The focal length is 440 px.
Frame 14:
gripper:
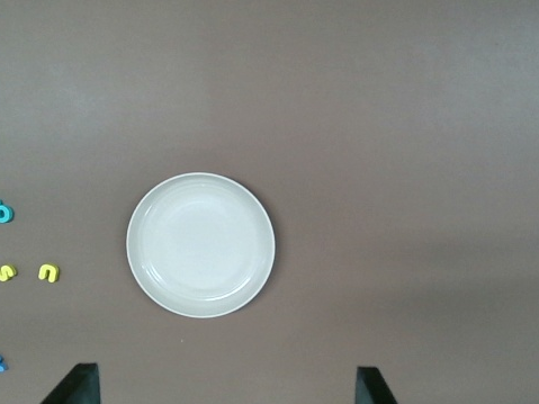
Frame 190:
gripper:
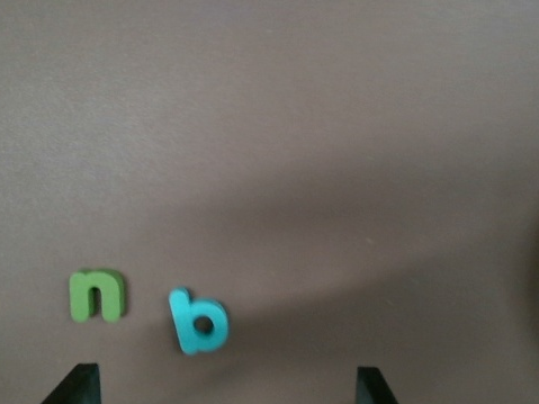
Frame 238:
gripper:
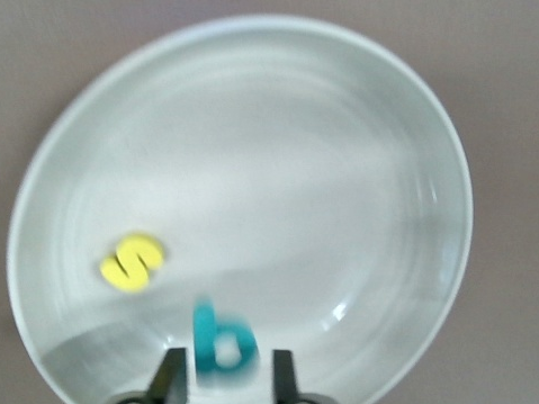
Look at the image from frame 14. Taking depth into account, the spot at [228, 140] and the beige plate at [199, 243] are 14.5 centimeters apart.
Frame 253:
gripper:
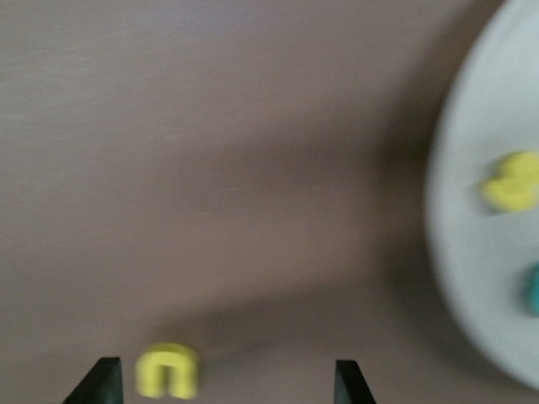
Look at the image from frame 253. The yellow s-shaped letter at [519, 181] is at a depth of 17.7 centimeters.
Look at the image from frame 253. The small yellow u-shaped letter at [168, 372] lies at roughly 19.9 centimeters from the camera.
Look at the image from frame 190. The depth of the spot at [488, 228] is 22.0 centimeters.
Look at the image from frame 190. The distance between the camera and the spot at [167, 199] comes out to 20.8 centimeters.
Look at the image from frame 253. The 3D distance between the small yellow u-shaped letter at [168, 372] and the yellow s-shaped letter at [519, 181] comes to 17.3 centimeters.
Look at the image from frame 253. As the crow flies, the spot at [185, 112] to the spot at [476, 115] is 11.4 centimeters.
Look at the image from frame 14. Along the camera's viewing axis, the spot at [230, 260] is 60.0 centimeters out.
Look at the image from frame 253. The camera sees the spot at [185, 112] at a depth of 17.7 centimeters.
